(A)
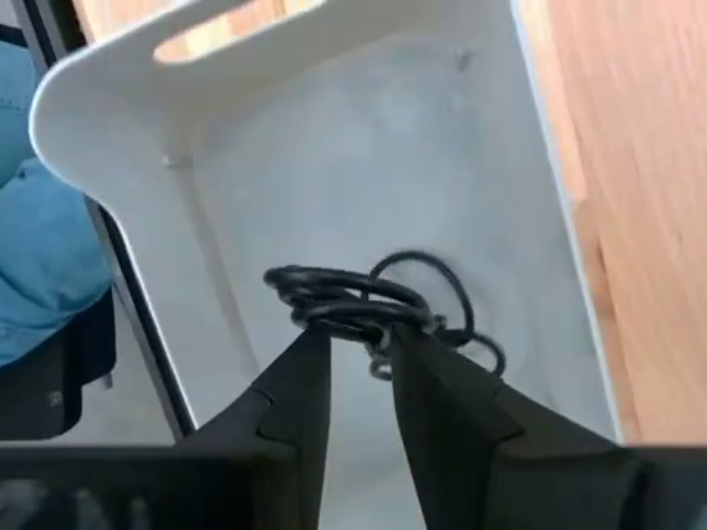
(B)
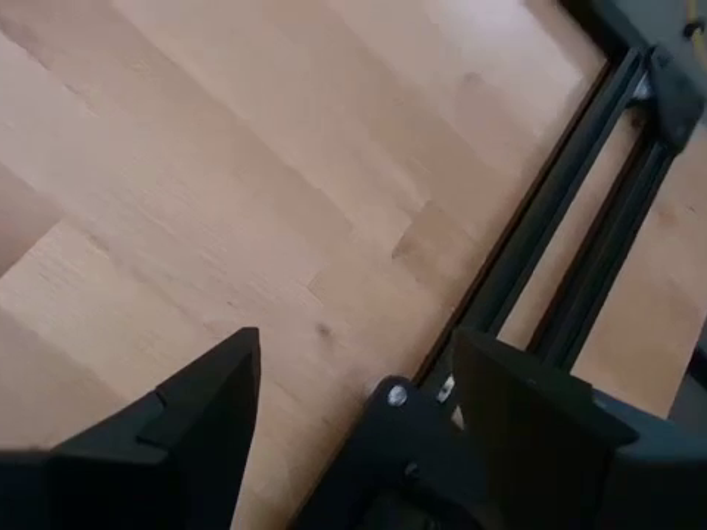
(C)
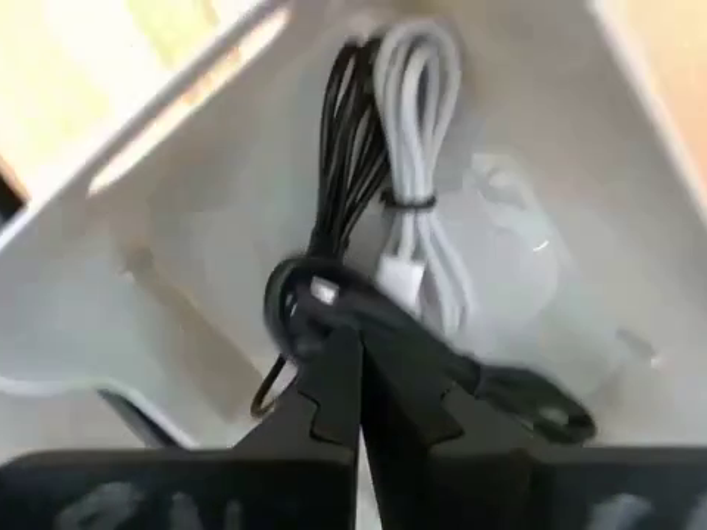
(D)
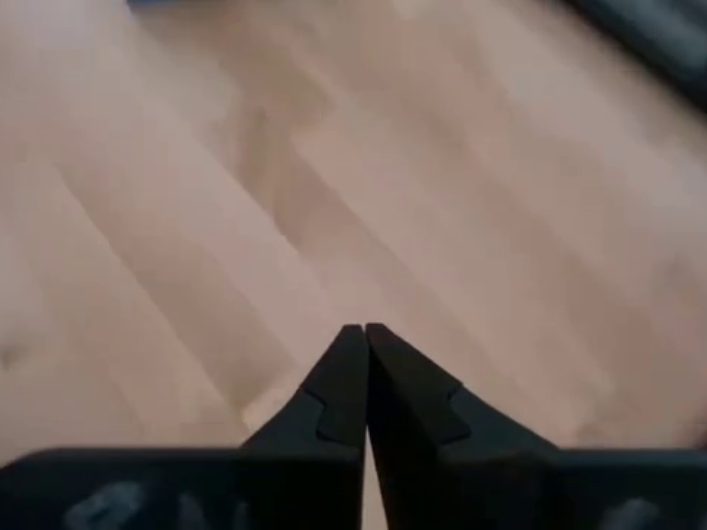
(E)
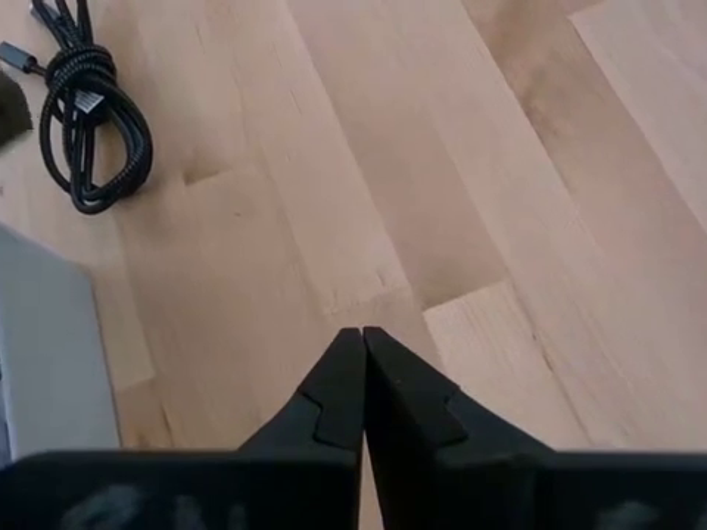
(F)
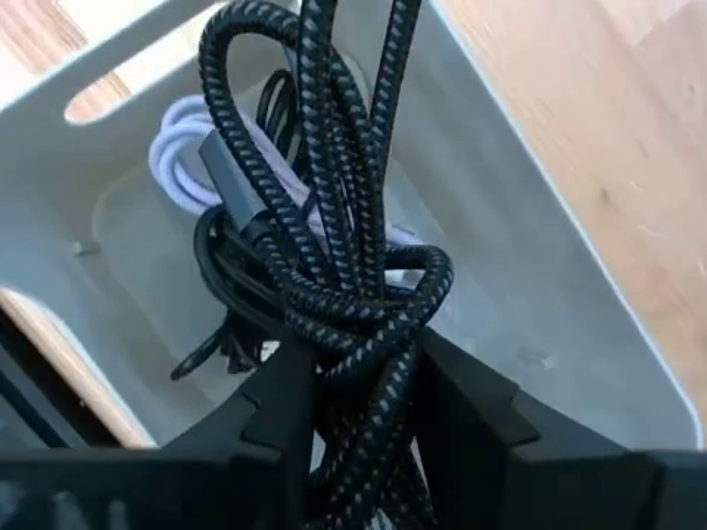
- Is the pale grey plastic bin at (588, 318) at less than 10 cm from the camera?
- no
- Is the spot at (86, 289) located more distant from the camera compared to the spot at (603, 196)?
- no
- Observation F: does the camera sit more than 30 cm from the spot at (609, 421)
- no
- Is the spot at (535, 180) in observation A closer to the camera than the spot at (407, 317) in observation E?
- yes
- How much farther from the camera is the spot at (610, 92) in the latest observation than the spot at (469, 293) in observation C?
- 4.0 cm
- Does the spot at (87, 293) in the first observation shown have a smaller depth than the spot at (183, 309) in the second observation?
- no
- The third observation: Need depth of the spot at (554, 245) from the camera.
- 18.4 cm
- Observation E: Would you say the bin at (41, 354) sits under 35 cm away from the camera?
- yes
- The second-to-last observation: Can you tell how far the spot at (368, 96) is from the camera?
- 27.4 cm
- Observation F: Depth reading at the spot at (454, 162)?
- 17.7 cm
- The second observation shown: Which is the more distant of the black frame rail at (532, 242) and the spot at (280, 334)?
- the black frame rail at (532, 242)
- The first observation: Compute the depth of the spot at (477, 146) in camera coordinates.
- 19.1 cm
